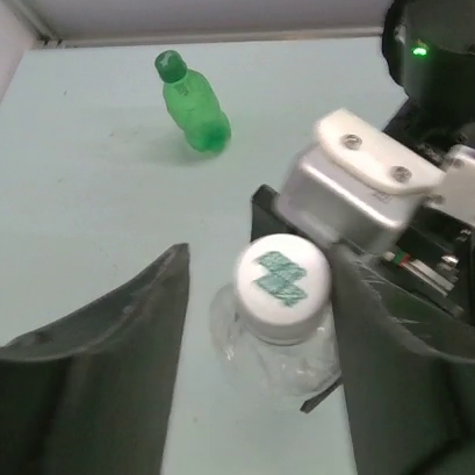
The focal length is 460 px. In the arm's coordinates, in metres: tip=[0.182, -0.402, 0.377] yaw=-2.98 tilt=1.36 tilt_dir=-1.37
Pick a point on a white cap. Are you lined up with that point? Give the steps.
White cap: at (281, 274)
Spot straight below the gripper: (258, 253)
Error right in the picture ≈ 0.009 m
Error up in the picture ≈ -0.012 m
Picture right, in the arm's axes = (cos(yaw), sin(yaw)) = (cos(-2.98), sin(-2.98)) = (-0.987, -0.161)
Picture up, in the arm's axes = (-sin(yaw), cos(yaw)) = (0.161, -0.987)
Move = error right · picture right + error up · picture up = 0.009 · (-0.987, -0.161) + (-0.012) · (0.161, -0.987) = (-0.011, 0.010) m
Target = tip + move = (0.182, -0.402) + (-0.011, 0.010) = (0.171, -0.392) m
Distance to move = √((-0.011)² + 0.010²) = 0.015 m
Lined up (within 0.02 m)? 0.015 < 0.02, so yes
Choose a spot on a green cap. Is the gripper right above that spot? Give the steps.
Green cap: at (171, 65)
Spot straight below the gripper: (258, 253)
Error right in the picture ≈ -0.143 m
Error up in the picture ≈ 0.297 m
Picture right, in the arm's axes = (cos(yaw), sin(yaw)) = (cos(-2.98), sin(-2.98)) = (-0.987, -0.161)
Picture up, in the arm's axes = (-sin(yaw), cos(yaw)) = (0.161, -0.987)
Move = error right · picture right + error up · picture up = -0.143 · (-0.987, -0.161) + 0.297 · (0.161, -0.987) = (0.189, -0.270) m
Target = tip + move = (0.182, -0.402) + (0.189, -0.270) = (0.371, -0.672) m
Distance to move = √(0.189² + (-0.270)²) = 0.330 m
Lined up (within 0.02 m)? 0.330 ≥ 0.02, so no
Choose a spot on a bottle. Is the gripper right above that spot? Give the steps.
Bottle: at (192, 102)
Spot straight below the gripper: (258, 253)
Error right in the picture ≈ -0.142 m
Error up in the picture ≈ 0.294 m
Picture right, in the arm's axes = (cos(yaw), sin(yaw)) = (cos(-2.98), sin(-2.98)) = (-0.987, -0.161)
Picture up, in the arm's axes = (-sin(yaw), cos(yaw)) = (0.161, -0.987)
Move = error right · picture right + error up · picture up = -0.142 · (-0.987, -0.161) + 0.294 · (0.161, -0.987) = (0.187, -0.267) m
Target = tip + move = (0.182, -0.402) + (0.187, -0.267) = (0.369, -0.669) m
Distance to move = √(0.187² + (-0.267)²) = 0.326 m
Lined up (within 0.02 m)? 0.326 ≥ 0.02, so no
